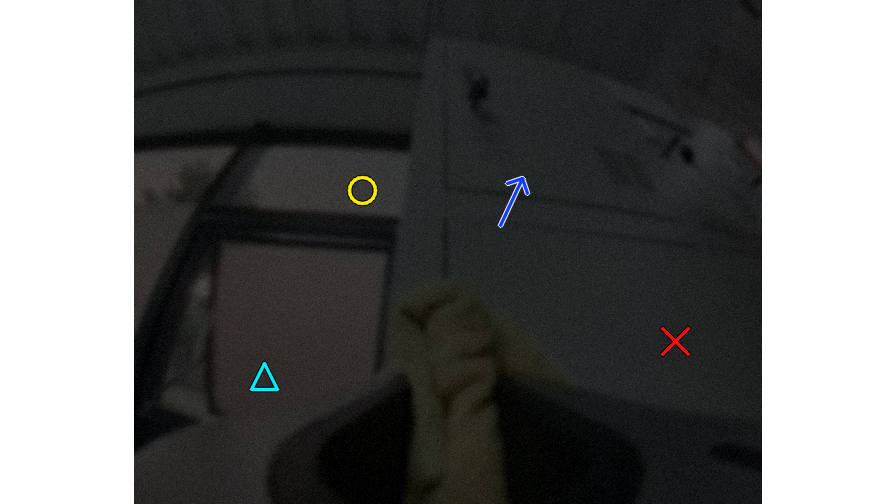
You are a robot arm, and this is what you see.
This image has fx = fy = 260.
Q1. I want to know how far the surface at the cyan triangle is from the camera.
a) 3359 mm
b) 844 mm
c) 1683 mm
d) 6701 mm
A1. b)

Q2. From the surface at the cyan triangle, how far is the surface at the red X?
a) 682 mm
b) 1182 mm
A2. b)

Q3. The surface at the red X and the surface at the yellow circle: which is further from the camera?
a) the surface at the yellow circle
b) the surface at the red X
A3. a)

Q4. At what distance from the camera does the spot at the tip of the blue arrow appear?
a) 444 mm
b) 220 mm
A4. b)

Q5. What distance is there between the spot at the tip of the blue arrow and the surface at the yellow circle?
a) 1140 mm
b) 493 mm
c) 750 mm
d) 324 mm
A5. a)

